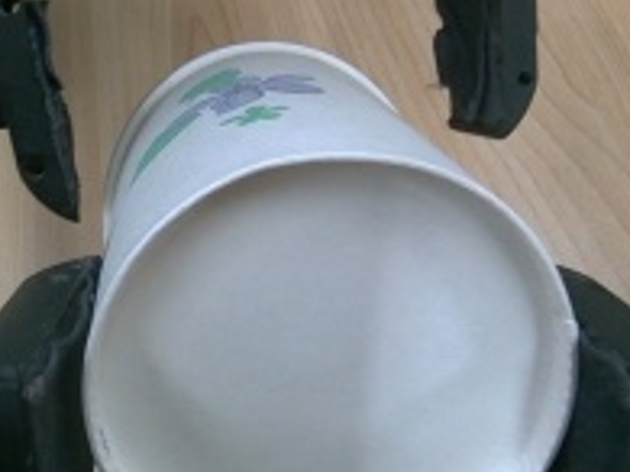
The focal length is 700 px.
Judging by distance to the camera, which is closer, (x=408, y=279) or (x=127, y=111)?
(x=408, y=279)

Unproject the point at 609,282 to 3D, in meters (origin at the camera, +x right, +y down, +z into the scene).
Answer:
(0.086, 0.014, 0.217)

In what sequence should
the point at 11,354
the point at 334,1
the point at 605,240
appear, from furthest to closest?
the point at 334,1, the point at 605,240, the point at 11,354

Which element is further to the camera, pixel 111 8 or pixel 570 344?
pixel 111 8

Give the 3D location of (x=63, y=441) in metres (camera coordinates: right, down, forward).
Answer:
(-0.027, 0.022, 0.072)

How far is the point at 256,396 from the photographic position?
7.6 centimetres

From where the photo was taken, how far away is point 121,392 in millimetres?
73

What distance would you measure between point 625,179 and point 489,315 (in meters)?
0.181

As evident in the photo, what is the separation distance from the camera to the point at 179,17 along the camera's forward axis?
30.6 centimetres

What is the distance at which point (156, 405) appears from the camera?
74 millimetres

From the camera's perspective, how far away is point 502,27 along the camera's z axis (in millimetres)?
137

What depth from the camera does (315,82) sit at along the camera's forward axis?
0.314ft

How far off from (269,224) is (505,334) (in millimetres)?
29

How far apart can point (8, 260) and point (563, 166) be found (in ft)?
0.637

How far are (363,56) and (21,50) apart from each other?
0.184m

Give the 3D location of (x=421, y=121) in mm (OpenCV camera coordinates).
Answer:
(37, -41, 259)

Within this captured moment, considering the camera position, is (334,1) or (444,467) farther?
(334,1)

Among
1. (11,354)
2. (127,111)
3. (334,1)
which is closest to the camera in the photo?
(11,354)

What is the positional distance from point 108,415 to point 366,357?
0.029m

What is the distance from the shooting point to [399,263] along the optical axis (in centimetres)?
7.4

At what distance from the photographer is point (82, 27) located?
0.310 m

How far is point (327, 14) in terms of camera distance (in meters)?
0.298

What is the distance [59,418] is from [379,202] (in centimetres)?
4.0
